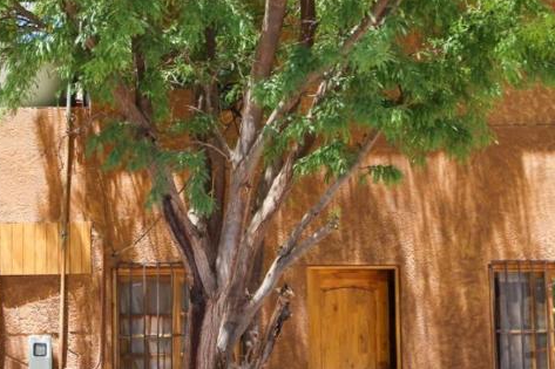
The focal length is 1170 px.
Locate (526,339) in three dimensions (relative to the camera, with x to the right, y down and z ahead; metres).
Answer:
(2.36, 1.47, 11.25)

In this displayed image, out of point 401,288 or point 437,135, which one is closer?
point 437,135

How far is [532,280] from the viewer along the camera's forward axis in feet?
37.2

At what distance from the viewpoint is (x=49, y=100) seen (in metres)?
11.3

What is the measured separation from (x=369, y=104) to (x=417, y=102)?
599mm

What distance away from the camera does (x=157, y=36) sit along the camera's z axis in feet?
26.9

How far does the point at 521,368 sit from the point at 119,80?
5.21m

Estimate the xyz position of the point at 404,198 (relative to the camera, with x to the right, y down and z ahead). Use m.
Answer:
(1.19, 0.14, 11.15)

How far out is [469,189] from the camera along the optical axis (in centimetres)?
1124

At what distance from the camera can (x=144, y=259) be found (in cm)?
1078

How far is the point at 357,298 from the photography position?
1132 cm

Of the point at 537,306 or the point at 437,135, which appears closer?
the point at 437,135

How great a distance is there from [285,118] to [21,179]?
11.4ft

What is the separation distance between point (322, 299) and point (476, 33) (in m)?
3.82

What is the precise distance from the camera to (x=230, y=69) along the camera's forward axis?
9.31m

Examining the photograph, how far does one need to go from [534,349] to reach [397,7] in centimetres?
451

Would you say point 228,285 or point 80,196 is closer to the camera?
point 228,285

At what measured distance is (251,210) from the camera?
8868mm

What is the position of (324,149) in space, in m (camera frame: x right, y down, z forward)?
(0.33, -0.25, 8.36)

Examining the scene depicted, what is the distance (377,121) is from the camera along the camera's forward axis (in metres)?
7.83

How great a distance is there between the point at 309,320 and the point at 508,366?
1960mm
